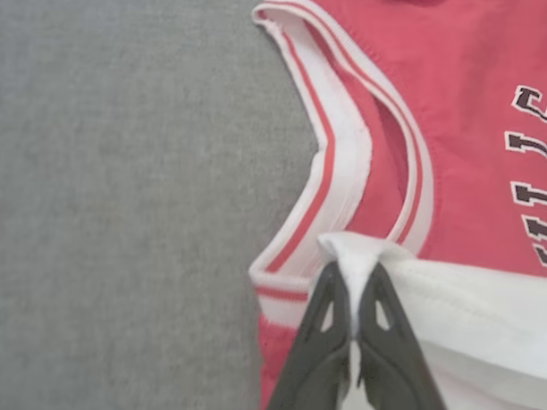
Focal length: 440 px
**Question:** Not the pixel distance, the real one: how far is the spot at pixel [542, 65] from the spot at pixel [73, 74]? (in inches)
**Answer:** 9.8 inches.

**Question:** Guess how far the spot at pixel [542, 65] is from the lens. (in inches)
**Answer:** 9.8 inches.

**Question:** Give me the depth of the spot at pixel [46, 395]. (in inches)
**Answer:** 5.4 inches.

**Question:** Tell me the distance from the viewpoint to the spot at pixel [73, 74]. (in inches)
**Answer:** 7.3 inches.

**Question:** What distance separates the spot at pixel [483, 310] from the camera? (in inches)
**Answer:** 4.5 inches.

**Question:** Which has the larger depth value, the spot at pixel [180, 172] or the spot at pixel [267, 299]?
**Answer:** The spot at pixel [180, 172].

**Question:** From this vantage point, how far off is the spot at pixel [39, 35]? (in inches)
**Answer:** 7.5 inches.

